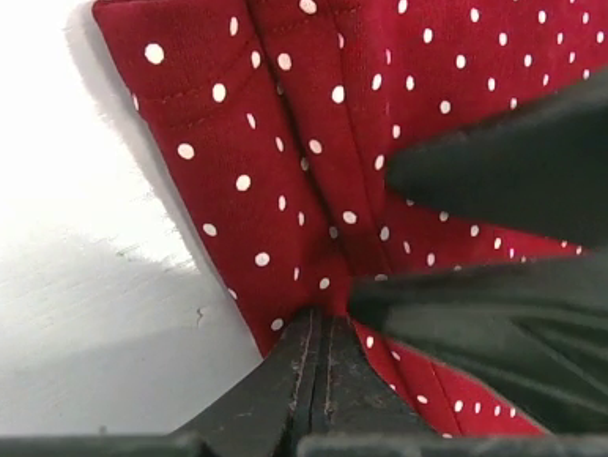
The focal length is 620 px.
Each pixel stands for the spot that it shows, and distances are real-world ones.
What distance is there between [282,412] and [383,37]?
0.255 ft

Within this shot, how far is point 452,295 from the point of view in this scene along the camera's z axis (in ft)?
0.333

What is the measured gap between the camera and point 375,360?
15.0 centimetres

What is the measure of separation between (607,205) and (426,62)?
5.1cm

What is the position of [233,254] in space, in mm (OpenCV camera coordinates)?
(-14, 5, 124)

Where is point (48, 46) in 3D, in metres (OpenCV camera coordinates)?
(-0.042, -0.030, 0.105)

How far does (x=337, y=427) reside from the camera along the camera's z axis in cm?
7.8

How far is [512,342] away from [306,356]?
3.6cm

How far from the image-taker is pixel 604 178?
0.120 meters

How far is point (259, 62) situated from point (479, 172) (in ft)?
0.167

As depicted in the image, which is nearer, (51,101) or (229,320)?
(51,101)

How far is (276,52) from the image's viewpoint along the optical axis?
0.380 feet

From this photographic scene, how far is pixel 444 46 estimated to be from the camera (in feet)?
0.469

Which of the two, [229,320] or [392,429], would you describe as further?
[229,320]

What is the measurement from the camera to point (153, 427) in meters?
0.130

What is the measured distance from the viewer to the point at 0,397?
0.111m

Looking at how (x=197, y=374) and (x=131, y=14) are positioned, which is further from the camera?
(x=197, y=374)

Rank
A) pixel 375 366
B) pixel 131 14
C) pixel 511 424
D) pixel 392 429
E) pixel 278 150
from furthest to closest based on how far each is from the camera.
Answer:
1. pixel 511 424
2. pixel 375 366
3. pixel 278 150
4. pixel 131 14
5. pixel 392 429

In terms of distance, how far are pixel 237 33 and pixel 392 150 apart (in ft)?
0.149

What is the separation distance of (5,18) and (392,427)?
8.5cm

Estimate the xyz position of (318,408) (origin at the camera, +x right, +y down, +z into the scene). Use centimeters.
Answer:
(0.2, 2.6, 8.6)

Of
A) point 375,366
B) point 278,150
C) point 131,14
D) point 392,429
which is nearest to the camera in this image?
point 392,429

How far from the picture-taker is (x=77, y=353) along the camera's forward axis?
0.118 metres
